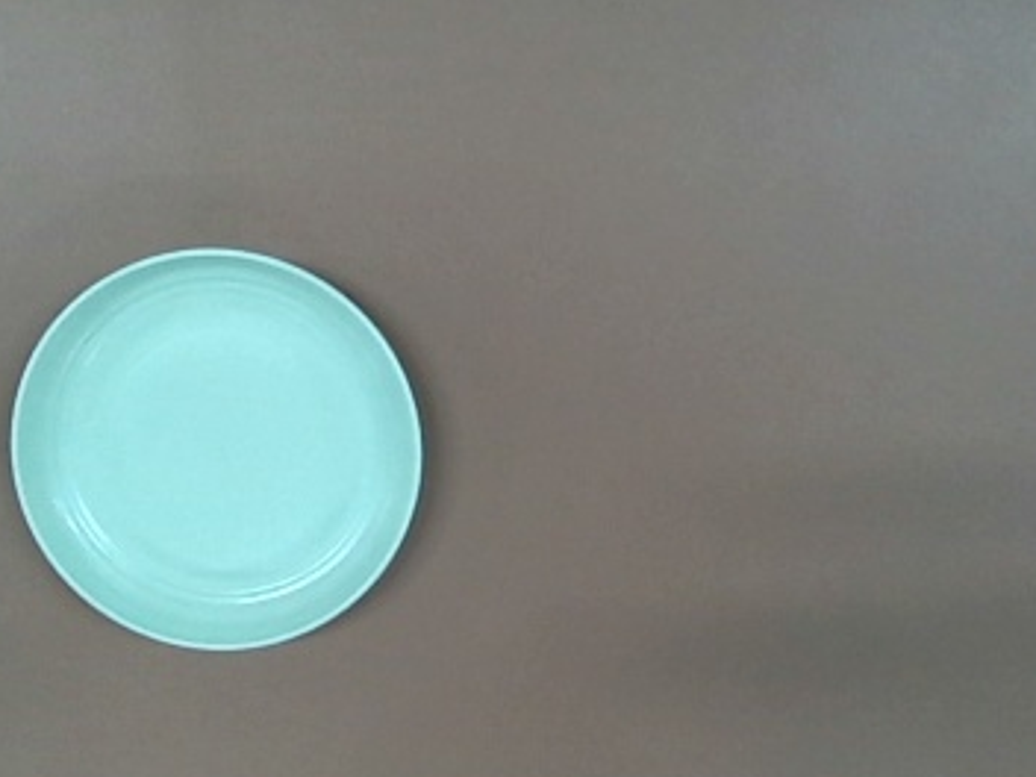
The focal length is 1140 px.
Would the mint-green plate go between two walls 10 cm apart? True or false?
false
